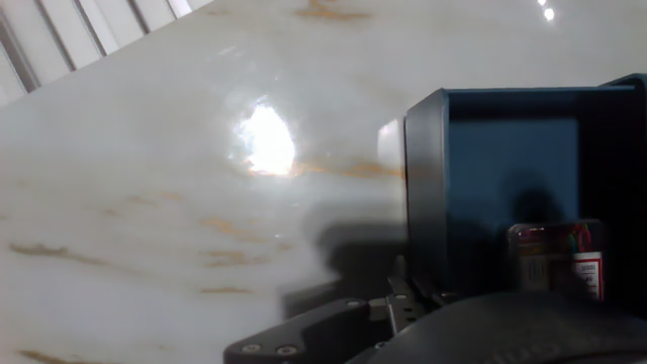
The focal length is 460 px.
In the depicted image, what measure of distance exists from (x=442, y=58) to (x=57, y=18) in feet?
0.73

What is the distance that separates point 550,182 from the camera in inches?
10.32

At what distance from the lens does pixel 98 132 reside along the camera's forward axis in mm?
258

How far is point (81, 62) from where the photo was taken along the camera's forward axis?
259 millimetres

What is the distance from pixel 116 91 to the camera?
259 mm

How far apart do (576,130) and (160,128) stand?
0.24 m

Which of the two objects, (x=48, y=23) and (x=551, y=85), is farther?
(x=551, y=85)

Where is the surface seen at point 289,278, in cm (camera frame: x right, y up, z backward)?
(-2.3, -5.5, -26.7)

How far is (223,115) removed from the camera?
264 mm

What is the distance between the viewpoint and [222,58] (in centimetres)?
26.4

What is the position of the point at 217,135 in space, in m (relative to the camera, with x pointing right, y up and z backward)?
(-0.065, 0.028, -0.263)

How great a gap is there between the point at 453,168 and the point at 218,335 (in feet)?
0.54

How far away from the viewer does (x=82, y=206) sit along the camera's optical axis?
25.7cm

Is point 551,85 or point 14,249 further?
point 551,85

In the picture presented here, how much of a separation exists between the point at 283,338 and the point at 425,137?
0.13m

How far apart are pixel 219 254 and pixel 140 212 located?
5.0 centimetres

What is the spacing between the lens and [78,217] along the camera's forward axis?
257 mm

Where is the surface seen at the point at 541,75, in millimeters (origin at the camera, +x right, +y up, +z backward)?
(129, 66, -280)

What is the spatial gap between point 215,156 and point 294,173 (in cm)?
4.6

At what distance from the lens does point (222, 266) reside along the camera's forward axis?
26.3 centimetres
